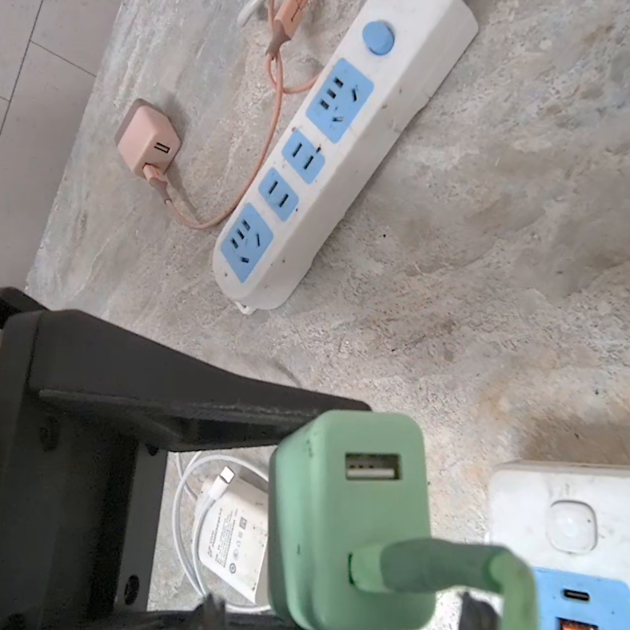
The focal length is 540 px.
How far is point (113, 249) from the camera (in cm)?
46.5
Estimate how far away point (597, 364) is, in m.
0.216
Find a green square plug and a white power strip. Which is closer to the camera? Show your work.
Green square plug: at (349, 467), depth ≈ 10.9 cm
White power strip: at (413, 27), depth ≈ 26.0 cm
Comparison: 10.9 < 26.0
Answer: green square plug
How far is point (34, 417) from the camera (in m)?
0.122
